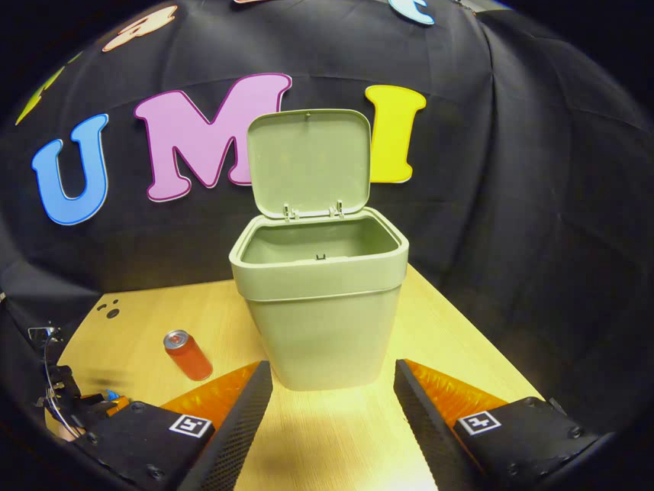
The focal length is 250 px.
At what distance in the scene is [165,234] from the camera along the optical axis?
0.540 meters

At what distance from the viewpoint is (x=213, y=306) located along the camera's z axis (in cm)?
59.3

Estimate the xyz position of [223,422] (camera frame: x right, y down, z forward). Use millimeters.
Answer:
(-42, 78, 66)

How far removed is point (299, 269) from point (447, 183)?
62.8 centimetres

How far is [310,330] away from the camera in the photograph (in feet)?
0.890

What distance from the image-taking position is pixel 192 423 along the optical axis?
56 millimetres

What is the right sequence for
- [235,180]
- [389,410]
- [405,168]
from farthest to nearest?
[405,168] > [235,180] > [389,410]

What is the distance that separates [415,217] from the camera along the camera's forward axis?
711mm

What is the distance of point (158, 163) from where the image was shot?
424 millimetres

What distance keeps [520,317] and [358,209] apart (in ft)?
2.355

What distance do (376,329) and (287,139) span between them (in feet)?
1.087

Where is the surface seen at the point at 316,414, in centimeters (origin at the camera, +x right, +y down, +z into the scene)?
(-1.8, 30.1, 30.1)

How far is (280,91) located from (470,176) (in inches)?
23.93

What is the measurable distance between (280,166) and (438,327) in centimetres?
48.9

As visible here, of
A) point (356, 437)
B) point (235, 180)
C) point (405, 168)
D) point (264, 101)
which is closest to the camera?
point (356, 437)

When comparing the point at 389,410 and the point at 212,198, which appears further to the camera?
the point at 212,198

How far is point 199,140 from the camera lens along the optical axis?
0.429 m

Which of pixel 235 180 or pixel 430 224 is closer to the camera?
pixel 235 180

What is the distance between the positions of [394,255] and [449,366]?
1.064ft

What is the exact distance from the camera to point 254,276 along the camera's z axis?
231 mm

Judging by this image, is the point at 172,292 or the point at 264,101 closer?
the point at 264,101

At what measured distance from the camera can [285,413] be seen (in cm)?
30.1

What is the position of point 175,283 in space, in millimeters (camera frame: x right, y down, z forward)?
(-477, 127, 659)
